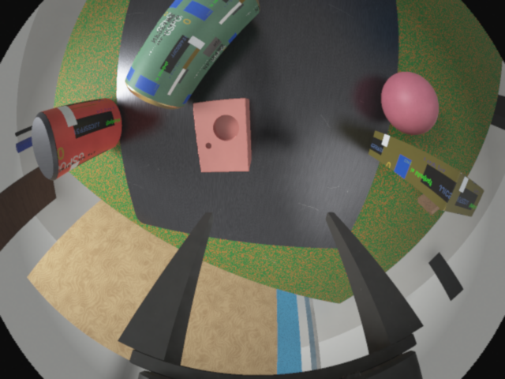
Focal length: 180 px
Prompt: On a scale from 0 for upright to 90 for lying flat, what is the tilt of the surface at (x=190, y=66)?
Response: Approx. 32°

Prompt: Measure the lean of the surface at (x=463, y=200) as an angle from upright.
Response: Approx. 90°

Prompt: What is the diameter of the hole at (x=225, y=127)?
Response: Approx. 2.3 cm

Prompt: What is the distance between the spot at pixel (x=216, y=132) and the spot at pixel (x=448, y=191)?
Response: Approx. 19.3 cm

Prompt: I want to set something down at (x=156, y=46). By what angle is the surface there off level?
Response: Approx. 2°

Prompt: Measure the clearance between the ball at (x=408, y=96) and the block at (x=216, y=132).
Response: Approx. 13.4 cm

